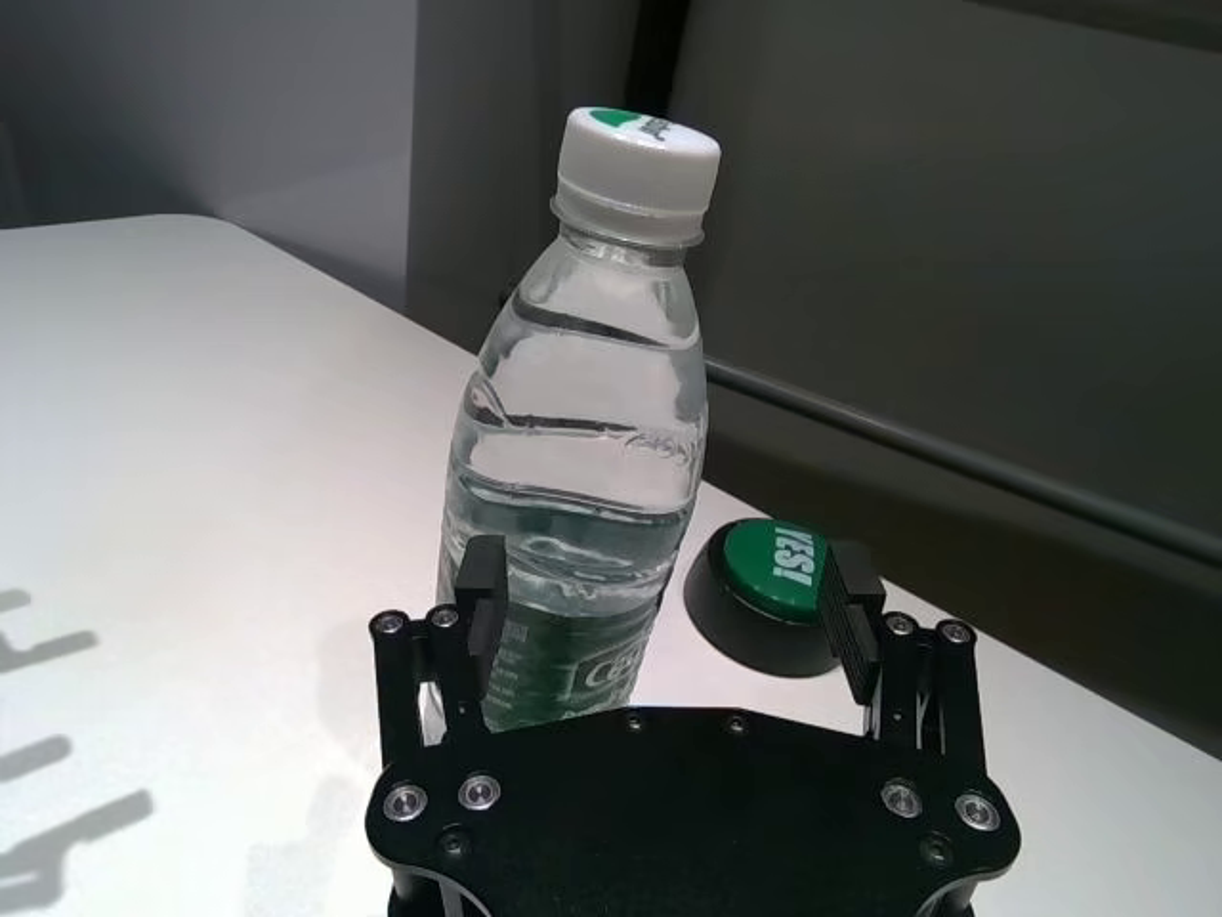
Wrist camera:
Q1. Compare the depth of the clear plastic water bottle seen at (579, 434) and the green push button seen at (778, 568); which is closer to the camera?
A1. The clear plastic water bottle

